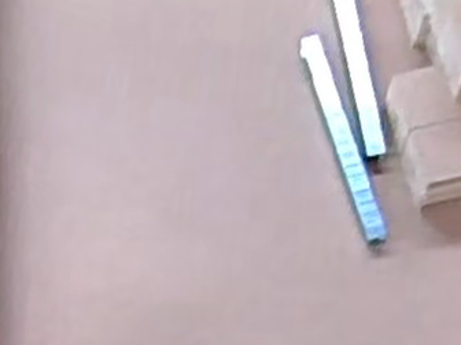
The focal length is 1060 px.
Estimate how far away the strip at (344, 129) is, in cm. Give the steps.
Endpoints: (307, 35), (380, 246)
Real size ≈ 12.3 cm
Size in pixels = √((380 − 307)² + (246 − 35)²) = 223 px
Distance = focal length × real size / size in pixels = 1060 × 12.3 / 223 = 58.5 cm
